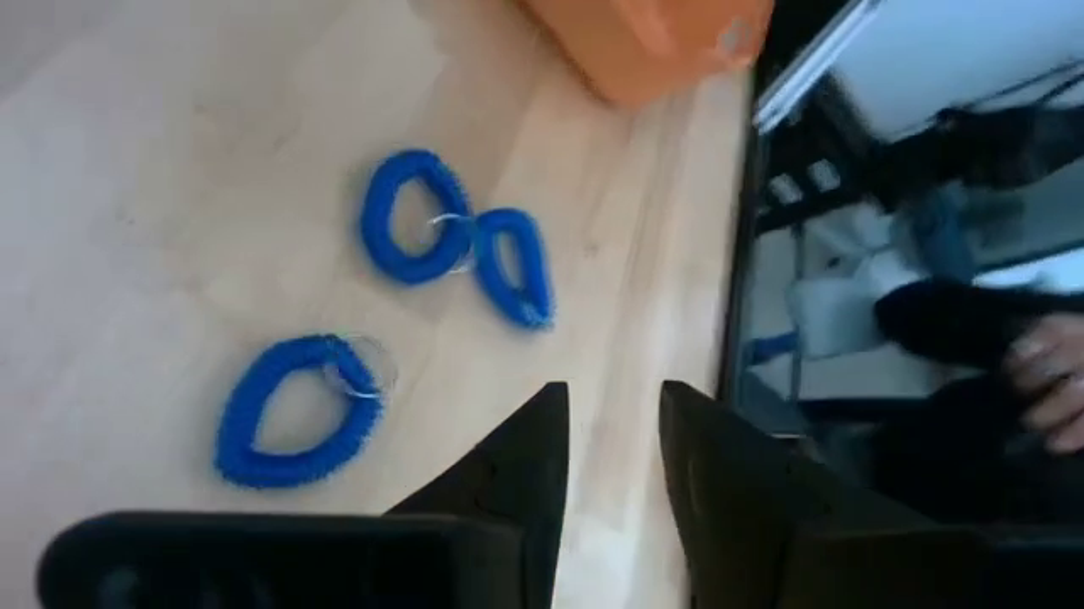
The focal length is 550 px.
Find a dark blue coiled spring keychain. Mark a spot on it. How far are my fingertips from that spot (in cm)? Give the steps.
Where the fingertips would meet: pixel (597, 406), depth ≈ 11.0 cm
Dark blue coiled spring keychain: pixel (525, 303), depth ≈ 24.2 cm
Ahead = object depth - fingertip depth = 24.2 - 11.0 = 13.2 cm
Right of the fingertips ≈ -1.9 cm
Down from the fingertips ≈ -2.2 cm
Straight-line distance = sqrt(ahead^2 + right^2 + down^2) = sqrt(13.2^2 + (-1.9)^2 + (-2.2)^2) = 13.5 cm
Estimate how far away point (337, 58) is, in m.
0.216
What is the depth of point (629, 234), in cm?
31.9
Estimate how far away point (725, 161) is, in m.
0.424
